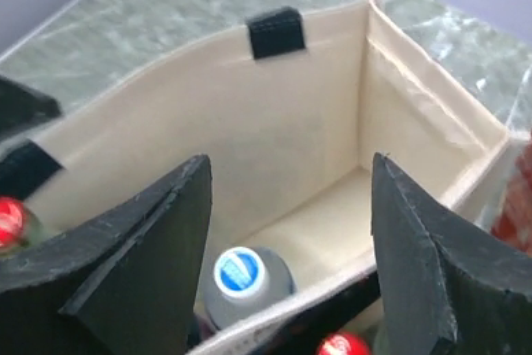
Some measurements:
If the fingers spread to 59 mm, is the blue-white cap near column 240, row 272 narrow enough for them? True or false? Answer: true
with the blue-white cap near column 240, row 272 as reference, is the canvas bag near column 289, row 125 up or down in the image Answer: up
